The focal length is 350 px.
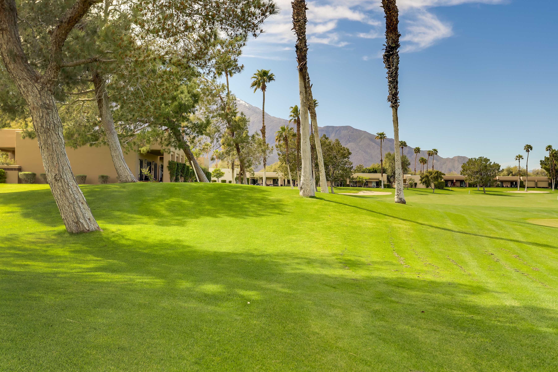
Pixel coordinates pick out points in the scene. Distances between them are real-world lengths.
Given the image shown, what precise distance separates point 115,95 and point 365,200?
53.0 ft

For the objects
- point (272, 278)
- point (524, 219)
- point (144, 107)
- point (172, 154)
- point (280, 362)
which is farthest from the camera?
point (172, 154)

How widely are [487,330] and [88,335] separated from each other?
5.23 metres

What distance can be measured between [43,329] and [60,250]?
6.00 m

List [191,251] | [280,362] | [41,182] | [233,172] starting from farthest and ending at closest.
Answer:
[233,172] → [41,182] → [191,251] → [280,362]

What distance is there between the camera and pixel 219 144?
41.7 m

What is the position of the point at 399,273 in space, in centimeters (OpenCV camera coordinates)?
(294, 212, 842)

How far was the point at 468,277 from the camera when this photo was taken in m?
8.26

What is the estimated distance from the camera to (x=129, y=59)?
1202cm

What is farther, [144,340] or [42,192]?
[42,192]

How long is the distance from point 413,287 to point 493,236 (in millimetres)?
8923

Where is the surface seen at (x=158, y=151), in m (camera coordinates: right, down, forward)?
(-13.51, -3.90, 39.21)

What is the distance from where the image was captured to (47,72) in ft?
37.1

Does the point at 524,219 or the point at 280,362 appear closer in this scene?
the point at 280,362

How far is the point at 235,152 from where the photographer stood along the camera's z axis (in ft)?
139

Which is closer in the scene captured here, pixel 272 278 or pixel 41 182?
pixel 272 278

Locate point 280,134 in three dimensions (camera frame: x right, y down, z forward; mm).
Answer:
(182, -8938, 60168)

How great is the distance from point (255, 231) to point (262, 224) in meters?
1.19

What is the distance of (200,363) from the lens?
3.62 meters

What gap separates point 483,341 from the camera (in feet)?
14.8

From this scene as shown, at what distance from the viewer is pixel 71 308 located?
4807mm

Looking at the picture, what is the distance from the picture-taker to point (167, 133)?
31487mm

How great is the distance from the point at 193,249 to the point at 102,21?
13.9 metres
